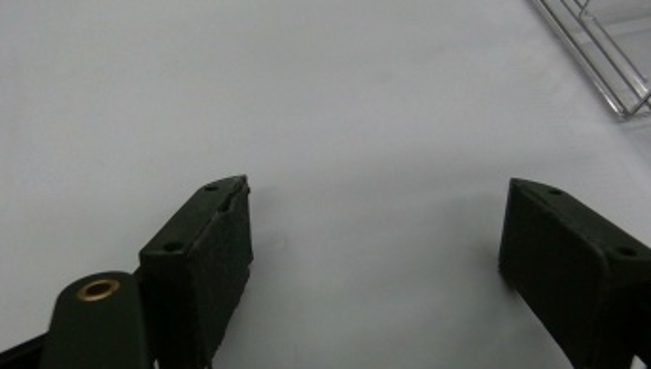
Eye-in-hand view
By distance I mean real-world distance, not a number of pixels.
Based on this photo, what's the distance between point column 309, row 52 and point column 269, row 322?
Around 96 mm.

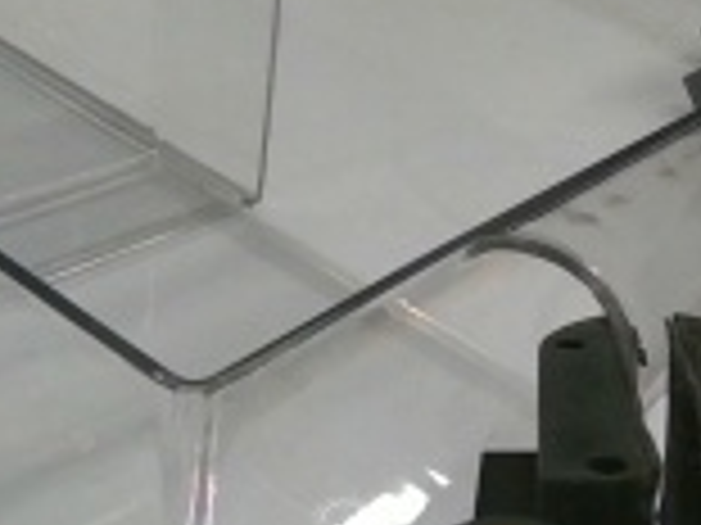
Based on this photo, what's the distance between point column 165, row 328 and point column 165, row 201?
Around 58 mm.

